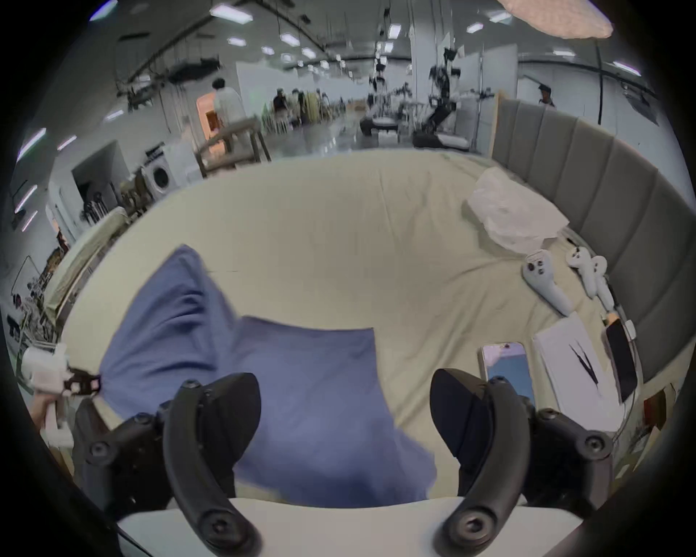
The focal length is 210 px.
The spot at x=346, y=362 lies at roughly 9.0 inches from the camera.
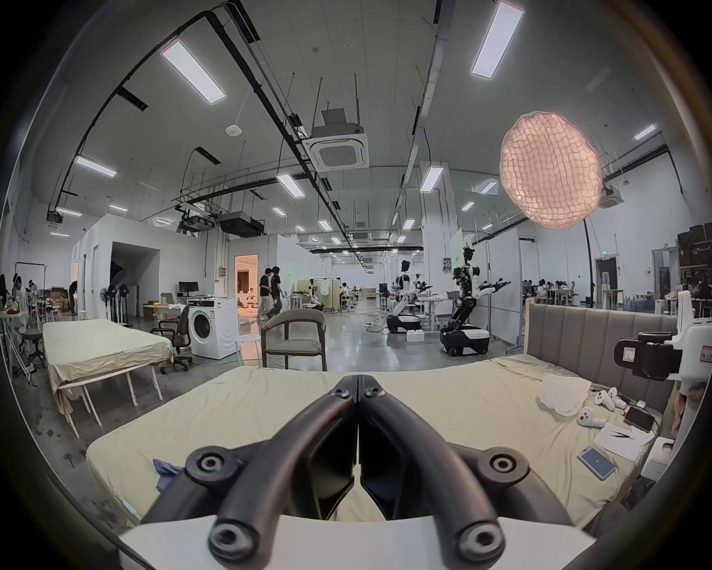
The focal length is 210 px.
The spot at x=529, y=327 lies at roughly 43.3 inches from the camera.
